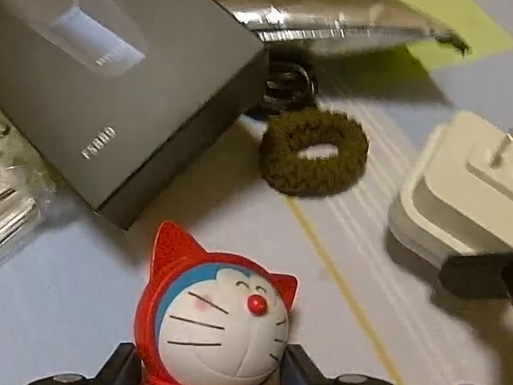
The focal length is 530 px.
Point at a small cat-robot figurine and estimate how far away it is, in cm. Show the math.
Pixel: (212, 314)
Edge pixels: (140, 353), (277, 368)
Span in the image = √((277 − 140)² + (368 − 353)²) = 138 px
Actual span ≈ 3.6 cm
Distance = focal length × actual span / span in the image = 530 × 3.6 / 138 = 13.8 cm
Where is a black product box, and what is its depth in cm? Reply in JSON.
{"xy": [111, 62], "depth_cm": 16.6}
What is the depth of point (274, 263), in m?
0.207
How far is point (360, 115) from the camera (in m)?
0.254
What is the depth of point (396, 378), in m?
0.185
